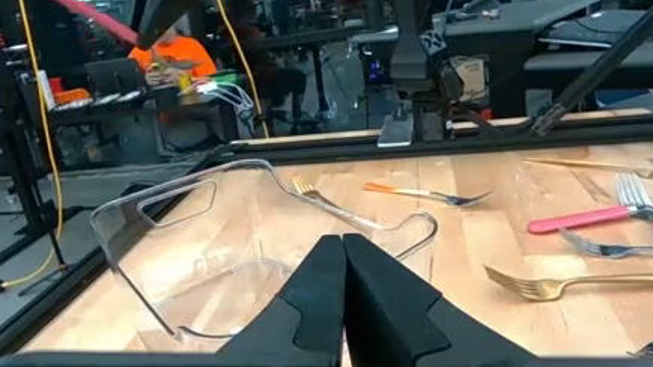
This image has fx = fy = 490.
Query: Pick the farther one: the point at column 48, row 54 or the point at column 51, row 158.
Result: point at column 48, row 54
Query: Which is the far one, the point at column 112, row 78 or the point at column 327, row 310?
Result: point at column 112, row 78
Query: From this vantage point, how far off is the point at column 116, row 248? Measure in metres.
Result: 0.55
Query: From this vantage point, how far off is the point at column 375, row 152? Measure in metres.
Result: 0.76
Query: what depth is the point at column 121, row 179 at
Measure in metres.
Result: 3.71
